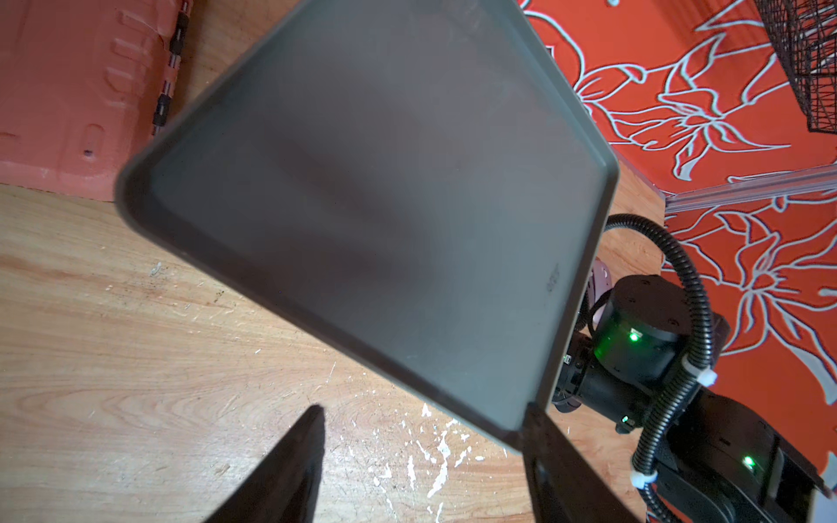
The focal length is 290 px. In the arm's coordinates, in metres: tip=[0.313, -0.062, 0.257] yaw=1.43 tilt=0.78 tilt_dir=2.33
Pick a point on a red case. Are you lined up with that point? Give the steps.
Red case: pixel (88, 60)
Spot straight below the gripper: (298, 332)
Gap right in the image ≈ -0.146 m
Gap up in the image ≈ 0.179 m
Image right, in the arm's axes = (cos(yaw), sin(yaw)) = (cos(1.43), sin(1.43)) = (0.140, 0.990)
Image up, in the arm's axes = (-sin(yaw), cos(yaw)) = (-0.990, 0.140)
Move = gap right × image right + gap up × image up = -0.146 × (0.140, 0.990) + 0.179 × (-0.990, 0.140) = (-0.198, -0.119) m
Goal = tip + move = (0.313, -0.062) + (-0.198, -0.119) = (0.115, -0.181) m
Length of the move = √((-0.198)² + (-0.119)²) = 0.231 m
Lined up (within 0.02 m)? 0.231 ≥ 0.02, so no
